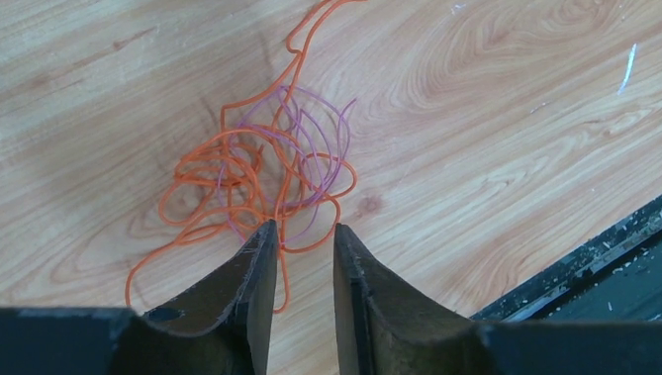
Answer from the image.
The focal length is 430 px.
Compare the depth of the point at [220, 16] and the point at [323, 295]. Which is farther? Tell me briefly.

The point at [323, 295] is deeper.

I want to know how far the point at [429, 171] is from the point at [323, 295]. Tell me briefly.

That's roughly 10.0 centimeters.

What distance separates the point at [1, 329] from the point at [612, 168]? Tell me briefly.

Close to 36.9 centimeters.

From the camera's viewpoint, is the point at [1, 329] closer in than the point at [356, 215]? Return a boolean.

true

What's the depth of the point at [101, 295] in this frame? Tell me briefly.

21.5 centimeters, roughly.

Can you tell how far the point at [612, 168] is from the camera? Tell me briefly.

Estimated at 32.0 centimeters.

If I drew a straight line from the point at [220, 16] to the point at [356, 215], how long would it be? Tell me briefly.

I'd say 13.2 centimeters.

